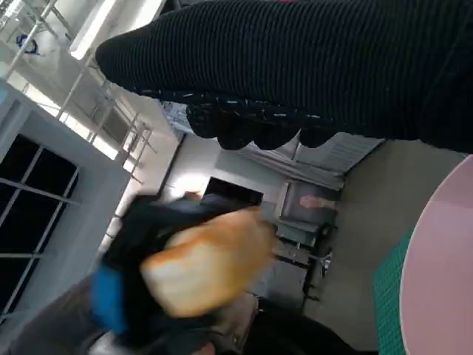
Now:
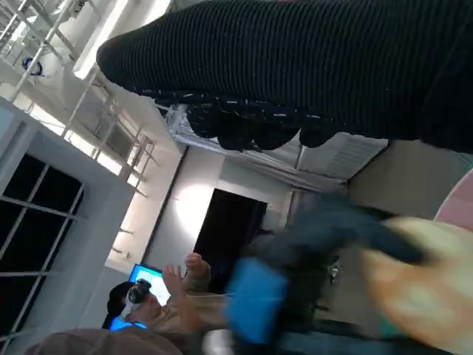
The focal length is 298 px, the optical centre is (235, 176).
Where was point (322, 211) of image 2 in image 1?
moved
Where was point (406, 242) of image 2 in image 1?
moved
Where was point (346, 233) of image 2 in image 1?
moved
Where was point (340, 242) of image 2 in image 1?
moved
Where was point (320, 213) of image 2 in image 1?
moved
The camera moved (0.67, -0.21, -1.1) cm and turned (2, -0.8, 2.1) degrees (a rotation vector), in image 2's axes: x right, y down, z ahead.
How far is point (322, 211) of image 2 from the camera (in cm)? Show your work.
Same point in image 1: it moved, so can't triangulate
Depth by eye ≈ 15.5 cm
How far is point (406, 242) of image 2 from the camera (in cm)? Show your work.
Same point in image 1: it moved, so can't triangulate
Depth by eye ≈ 13.9 cm
